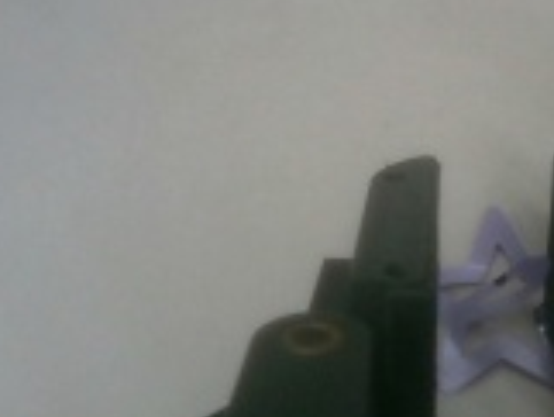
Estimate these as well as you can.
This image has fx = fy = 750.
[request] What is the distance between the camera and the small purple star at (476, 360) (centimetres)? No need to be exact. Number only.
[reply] 11
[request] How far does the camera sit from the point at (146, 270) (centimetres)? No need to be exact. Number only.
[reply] 15
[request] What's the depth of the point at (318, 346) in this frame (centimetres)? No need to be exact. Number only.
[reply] 7
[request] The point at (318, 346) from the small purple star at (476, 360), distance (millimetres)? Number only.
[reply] 52
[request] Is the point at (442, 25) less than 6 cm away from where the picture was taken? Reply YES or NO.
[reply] NO
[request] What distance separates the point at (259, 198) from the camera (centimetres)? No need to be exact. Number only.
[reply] 14
